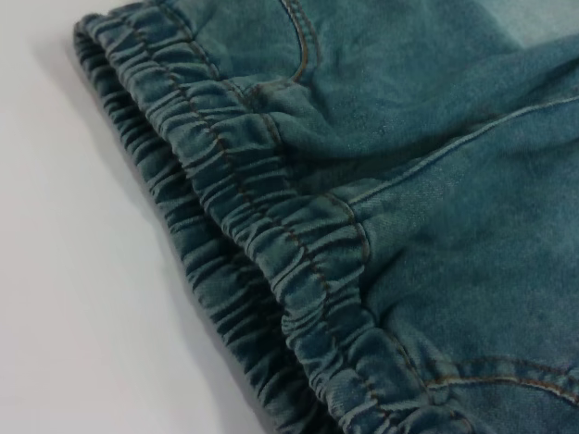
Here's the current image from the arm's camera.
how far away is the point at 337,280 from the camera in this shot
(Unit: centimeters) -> About 22 centimeters.
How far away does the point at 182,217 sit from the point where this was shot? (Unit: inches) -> Approximately 9 inches.
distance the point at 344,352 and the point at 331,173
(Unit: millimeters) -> Best guess: 79 millimeters.
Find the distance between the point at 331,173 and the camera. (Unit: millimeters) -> 248 millimeters or so.
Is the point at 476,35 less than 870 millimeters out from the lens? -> yes
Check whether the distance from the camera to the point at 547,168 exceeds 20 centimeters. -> yes
